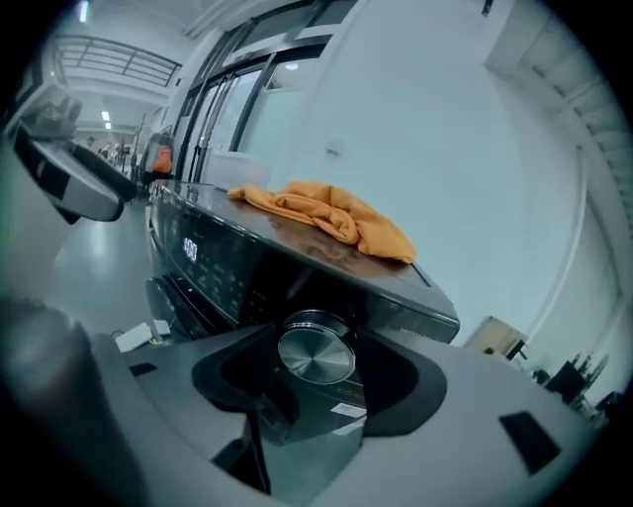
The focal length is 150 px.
Q: If I'm looking through this camera, how far away is the spot at (285, 142)?
A: About 88.1 centimeters
Q: Which has the lower depth value, the round silver dial located at (315, 357) or the spot at (332, 132)?
A: The round silver dial located at (315, 357)
Q: depth from camera for the spot at (437, 333)
A: About 8.8 centimeters
Q: Is the spot at (245, 156) at less than 20 centimeters from the camera?
A: Nope
